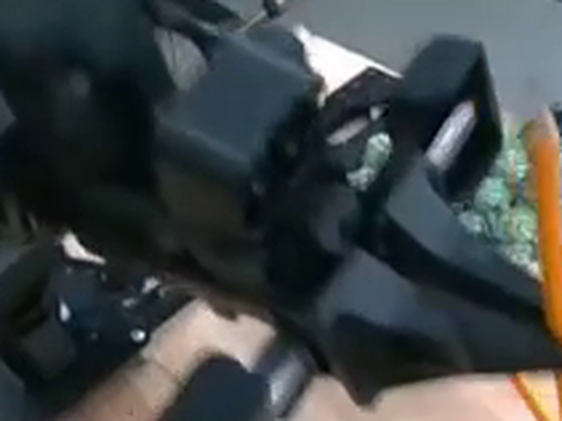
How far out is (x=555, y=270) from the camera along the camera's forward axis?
0.880 feet

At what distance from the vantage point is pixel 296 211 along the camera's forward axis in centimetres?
27.8

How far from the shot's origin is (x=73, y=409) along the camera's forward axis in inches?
24.68

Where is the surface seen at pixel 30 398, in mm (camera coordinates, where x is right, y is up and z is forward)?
(-176, -134, 624)

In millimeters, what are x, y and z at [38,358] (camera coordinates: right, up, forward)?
(-168, -104, 617)

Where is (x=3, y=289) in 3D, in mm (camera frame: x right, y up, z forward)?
(-173, -51, 562)

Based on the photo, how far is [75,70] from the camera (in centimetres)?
29.6

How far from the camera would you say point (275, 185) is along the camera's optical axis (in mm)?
272

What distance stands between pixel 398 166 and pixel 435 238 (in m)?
0.03

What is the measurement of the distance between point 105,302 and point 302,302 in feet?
1.34

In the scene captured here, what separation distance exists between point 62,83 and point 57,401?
37.7 centimetres

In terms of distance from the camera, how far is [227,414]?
0.09 metres

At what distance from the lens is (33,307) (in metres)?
0.60

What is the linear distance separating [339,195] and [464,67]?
0.272ft

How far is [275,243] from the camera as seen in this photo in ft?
0.91

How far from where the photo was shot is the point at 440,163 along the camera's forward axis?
0.31m
